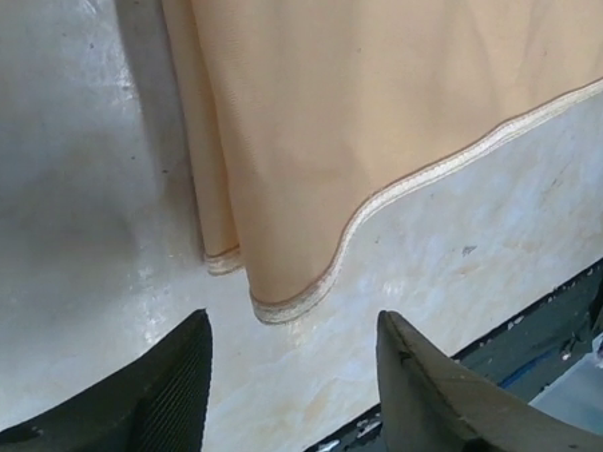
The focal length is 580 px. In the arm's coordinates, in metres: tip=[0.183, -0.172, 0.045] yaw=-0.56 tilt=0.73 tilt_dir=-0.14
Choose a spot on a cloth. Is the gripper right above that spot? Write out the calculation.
Cloth: pixel (381, 47)
Where the gripper would land: (274, 310)
Offset right in the image: about 0.059 m
Offset up in the image: about 0.054 m
Image right, in the arm's axes = (cos(yaw), sin(yaw)) = (cos(-0.56), sin(-0.56)) = (0.847, -0.531)
Image up, in the arm's axes = (-sin(yaw), cos(yaw)) = (0.531, 0.847)
Move = offset right * image right + offset up * image up = 0.059 * (0.847, -0.531) + 0.054 * (0.531, 0.847) = (0.079, 0.014) m
Target = tip + move = (0.183, -0.172) + (0.079, 0.014) = (0.262, -0.158) m
Length of the move = sqrt(0.079^2 + 0.014^2) = 0.080 m
Lined up (within 0.02 m)? 0.080 >= 0.02, so no
